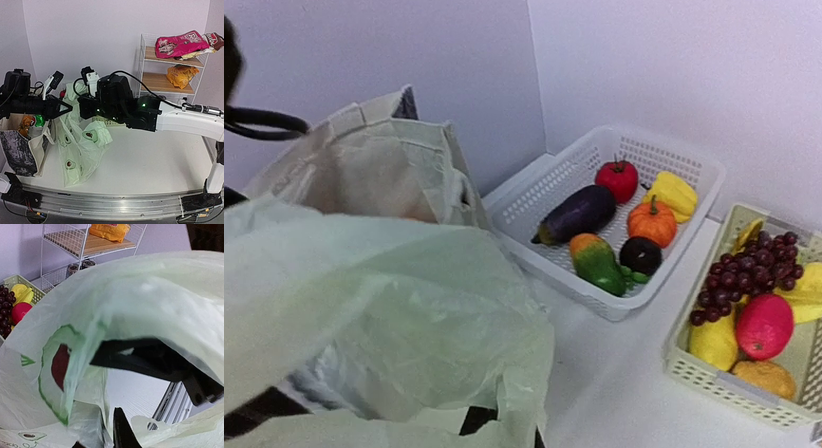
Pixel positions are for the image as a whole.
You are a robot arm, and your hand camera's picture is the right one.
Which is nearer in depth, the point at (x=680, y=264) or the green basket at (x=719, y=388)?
the green basket at (x=719, y=388)

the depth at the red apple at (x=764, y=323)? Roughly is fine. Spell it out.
thirteen inches

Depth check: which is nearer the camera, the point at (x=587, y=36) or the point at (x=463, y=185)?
the point at (x=463, y=185)

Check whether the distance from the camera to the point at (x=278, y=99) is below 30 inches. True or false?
true

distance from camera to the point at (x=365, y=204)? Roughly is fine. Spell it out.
eighteen inches

